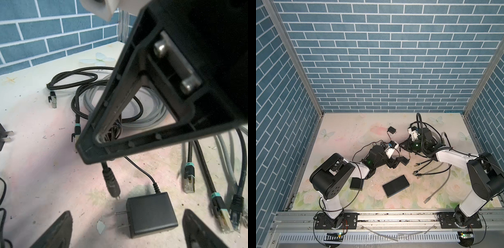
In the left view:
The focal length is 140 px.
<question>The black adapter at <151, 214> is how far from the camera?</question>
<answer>I'd estimate 14 cm.</answer>
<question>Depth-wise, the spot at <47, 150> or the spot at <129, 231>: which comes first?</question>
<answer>The spot at <129, 231>.</answer>
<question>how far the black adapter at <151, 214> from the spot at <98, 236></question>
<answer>6 cm or so.</answer>
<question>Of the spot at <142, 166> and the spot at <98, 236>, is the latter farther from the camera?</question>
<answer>No.</answer>
